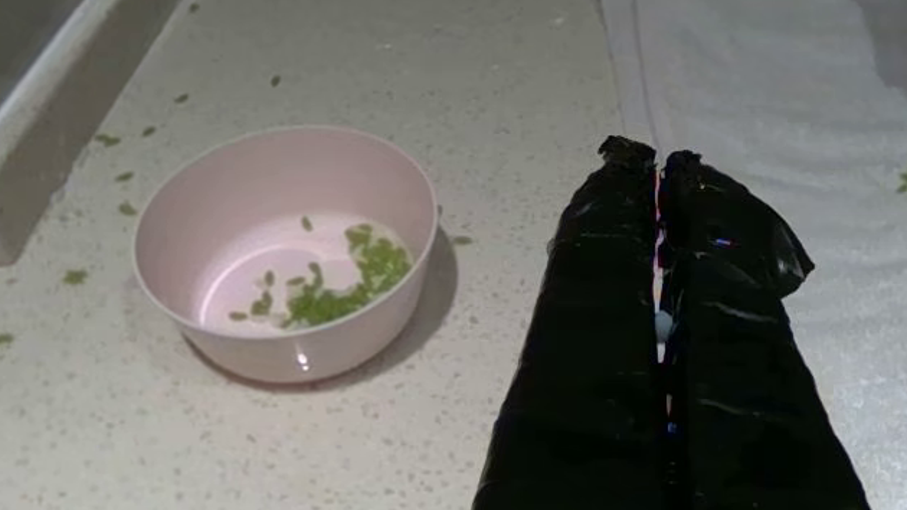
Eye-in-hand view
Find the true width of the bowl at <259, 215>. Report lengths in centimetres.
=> Probably around 11.6 centimetres.
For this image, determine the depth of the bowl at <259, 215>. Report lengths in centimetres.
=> Roughly 42.1 centimetres.
